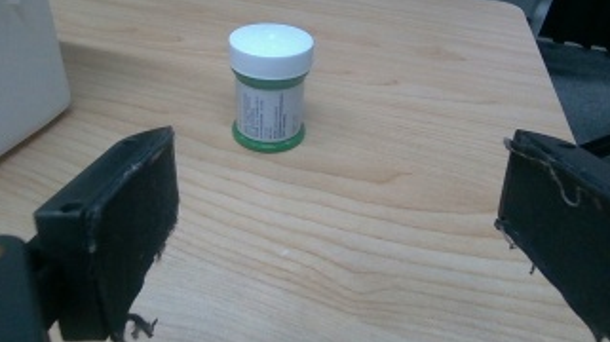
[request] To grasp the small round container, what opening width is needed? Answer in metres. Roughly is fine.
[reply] About 0.03 m.
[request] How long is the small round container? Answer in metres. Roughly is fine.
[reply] About 0.07 m.
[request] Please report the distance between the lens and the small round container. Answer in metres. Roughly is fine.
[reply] About 0.19 m.
